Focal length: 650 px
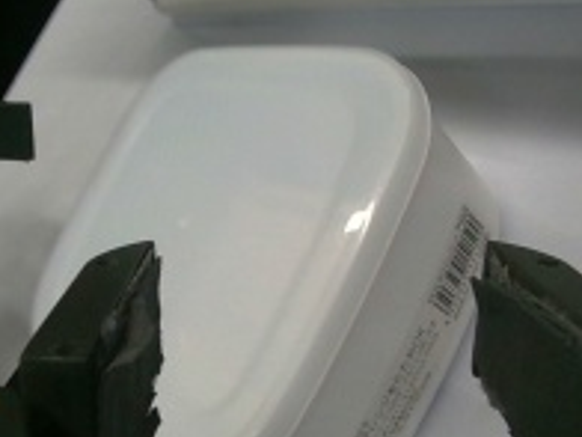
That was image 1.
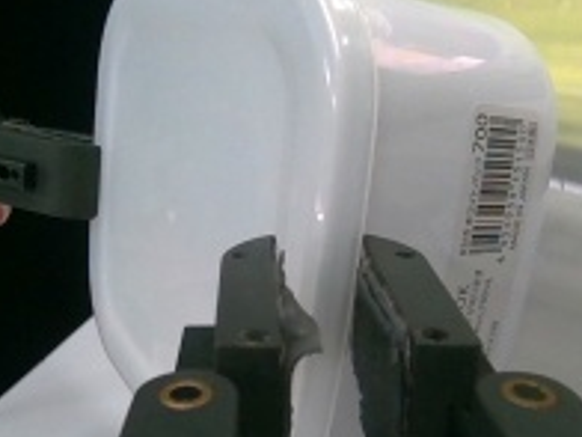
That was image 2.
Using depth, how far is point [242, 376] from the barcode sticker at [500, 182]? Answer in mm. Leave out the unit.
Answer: 100
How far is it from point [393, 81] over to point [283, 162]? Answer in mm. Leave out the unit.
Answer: 24
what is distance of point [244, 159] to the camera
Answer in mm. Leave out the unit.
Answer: 133
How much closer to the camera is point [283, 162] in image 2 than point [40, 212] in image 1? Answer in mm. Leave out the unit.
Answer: 272
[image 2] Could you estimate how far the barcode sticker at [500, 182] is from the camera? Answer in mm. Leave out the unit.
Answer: 153
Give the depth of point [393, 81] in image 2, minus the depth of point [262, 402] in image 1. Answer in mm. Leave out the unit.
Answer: -20
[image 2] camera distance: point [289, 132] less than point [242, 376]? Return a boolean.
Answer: False
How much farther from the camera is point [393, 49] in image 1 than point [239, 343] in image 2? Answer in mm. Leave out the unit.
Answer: 182
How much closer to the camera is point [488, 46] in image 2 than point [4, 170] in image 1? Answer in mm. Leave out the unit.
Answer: 306
